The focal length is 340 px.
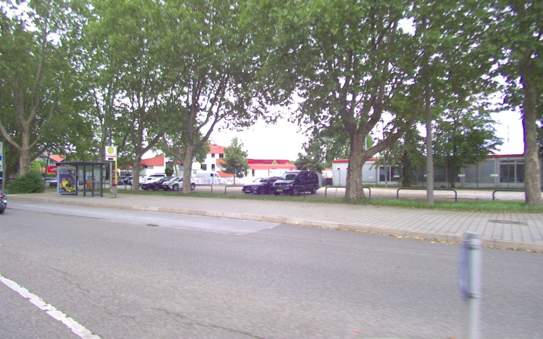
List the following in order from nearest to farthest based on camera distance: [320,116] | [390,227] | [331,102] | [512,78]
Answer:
[390,227], [512,78], [331,102], [320,116]

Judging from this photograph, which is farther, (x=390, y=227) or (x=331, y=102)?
(x=331, y=102)

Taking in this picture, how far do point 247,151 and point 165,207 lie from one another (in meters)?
37.9

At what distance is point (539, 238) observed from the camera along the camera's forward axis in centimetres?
811

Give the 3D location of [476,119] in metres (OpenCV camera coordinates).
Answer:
(18.62, -4.41, 32.27)

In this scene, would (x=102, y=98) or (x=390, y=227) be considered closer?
(x=390, y=227)

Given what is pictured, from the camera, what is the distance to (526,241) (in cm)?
806

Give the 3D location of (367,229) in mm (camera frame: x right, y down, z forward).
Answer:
(2796, 1708, 10096)

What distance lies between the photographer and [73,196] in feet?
75.6

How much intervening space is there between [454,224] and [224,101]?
17.4 metres

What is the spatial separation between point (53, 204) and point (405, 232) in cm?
1848

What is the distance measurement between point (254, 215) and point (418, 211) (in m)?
6.37

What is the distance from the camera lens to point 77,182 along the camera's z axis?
25.0 m

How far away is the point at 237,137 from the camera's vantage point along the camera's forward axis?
2062 inches

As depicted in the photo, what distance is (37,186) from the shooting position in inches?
1157

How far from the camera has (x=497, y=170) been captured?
3629 centimetres

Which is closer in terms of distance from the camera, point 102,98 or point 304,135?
point 304,135

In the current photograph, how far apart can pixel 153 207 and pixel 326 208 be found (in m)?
8.04

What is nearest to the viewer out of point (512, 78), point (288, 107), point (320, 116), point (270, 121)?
point (512, 78)

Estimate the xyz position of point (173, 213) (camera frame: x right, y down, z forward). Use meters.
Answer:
(-4.10, 1.80, 13.88)

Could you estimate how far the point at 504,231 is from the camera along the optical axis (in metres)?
9.01

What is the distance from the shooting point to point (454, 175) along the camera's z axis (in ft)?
117

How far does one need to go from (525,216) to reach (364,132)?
29.9 feet
